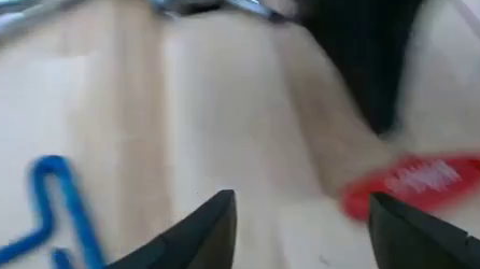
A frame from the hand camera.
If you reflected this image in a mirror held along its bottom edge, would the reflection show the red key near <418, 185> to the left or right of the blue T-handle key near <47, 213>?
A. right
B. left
A. right
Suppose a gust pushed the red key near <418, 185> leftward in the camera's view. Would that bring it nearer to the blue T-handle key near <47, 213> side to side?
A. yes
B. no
A. yes
